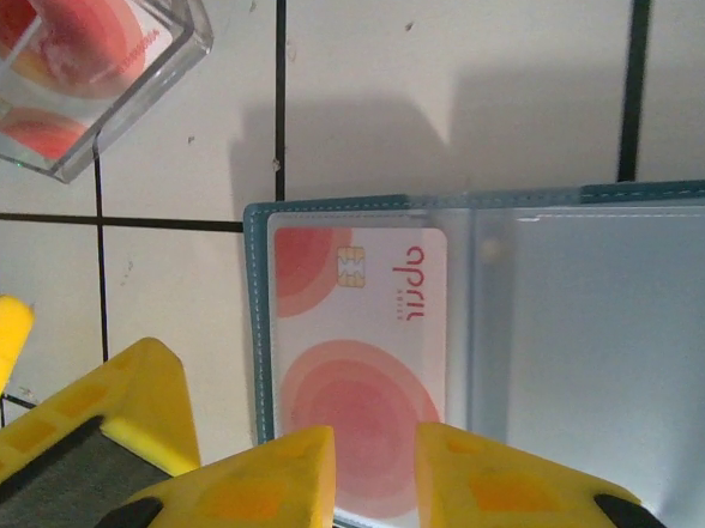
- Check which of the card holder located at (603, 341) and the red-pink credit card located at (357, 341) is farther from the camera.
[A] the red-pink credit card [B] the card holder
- A
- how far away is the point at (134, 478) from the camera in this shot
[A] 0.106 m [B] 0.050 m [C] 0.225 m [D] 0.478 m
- A
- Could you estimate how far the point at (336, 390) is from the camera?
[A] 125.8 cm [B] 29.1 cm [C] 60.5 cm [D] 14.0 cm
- D
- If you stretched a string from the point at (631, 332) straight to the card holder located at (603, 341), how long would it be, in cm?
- 0.6 cm
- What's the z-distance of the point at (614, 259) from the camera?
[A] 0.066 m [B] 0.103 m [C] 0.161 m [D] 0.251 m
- B
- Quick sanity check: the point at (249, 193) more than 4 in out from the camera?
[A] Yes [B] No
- A
